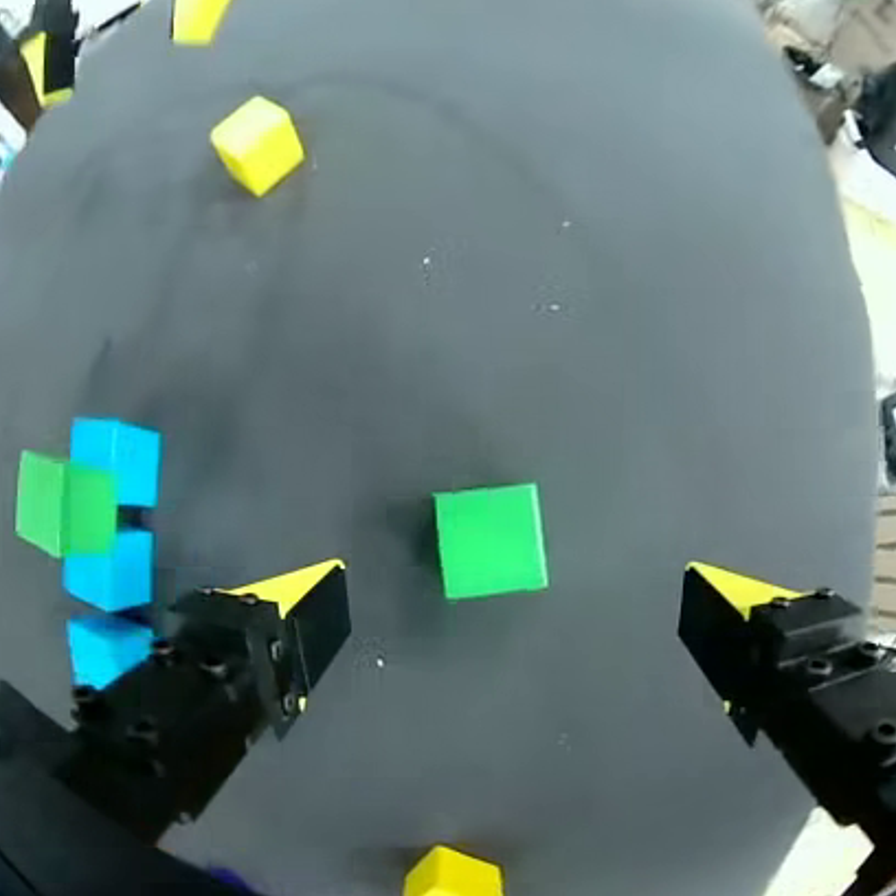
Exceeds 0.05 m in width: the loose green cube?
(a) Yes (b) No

b

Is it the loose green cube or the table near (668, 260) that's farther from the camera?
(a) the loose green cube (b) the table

b

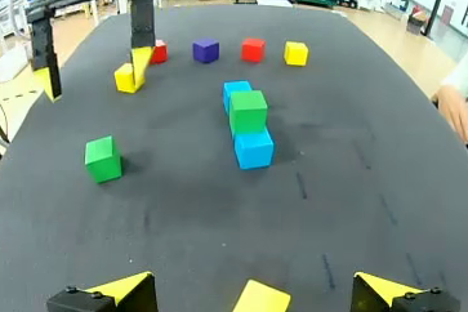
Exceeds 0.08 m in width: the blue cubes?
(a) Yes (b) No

b

